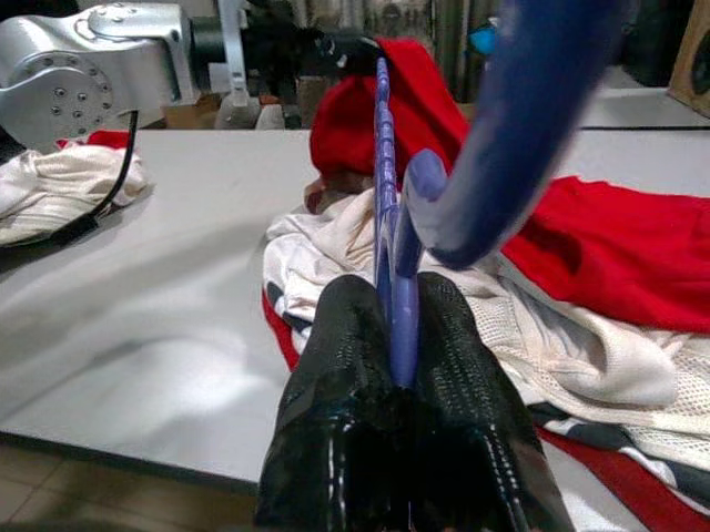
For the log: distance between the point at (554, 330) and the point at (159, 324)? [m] 0.300
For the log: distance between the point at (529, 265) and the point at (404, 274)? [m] 0.226
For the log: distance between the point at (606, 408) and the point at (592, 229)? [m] 0.127
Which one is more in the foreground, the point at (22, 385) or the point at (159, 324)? point at (22, 385)
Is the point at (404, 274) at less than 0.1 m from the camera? Yep.
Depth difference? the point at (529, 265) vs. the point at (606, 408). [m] 0.036
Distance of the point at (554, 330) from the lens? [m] 0.266
